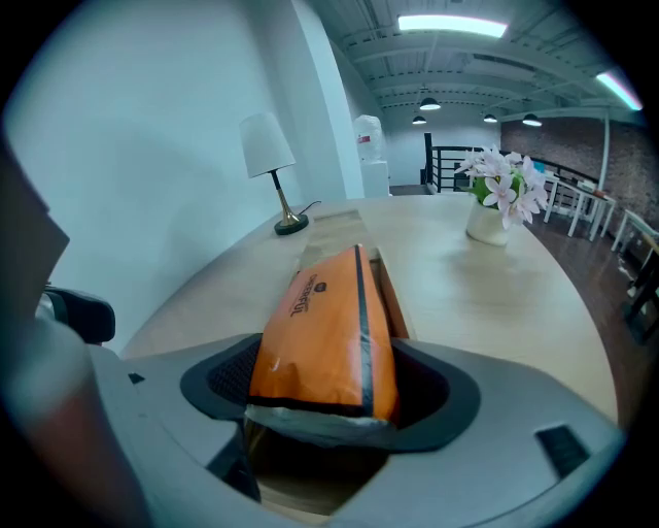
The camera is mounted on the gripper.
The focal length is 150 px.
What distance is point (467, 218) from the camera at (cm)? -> about 34.6 centimeters
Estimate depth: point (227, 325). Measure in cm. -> about 24.3 centimeters
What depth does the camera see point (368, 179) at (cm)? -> about 142.9 centimeters
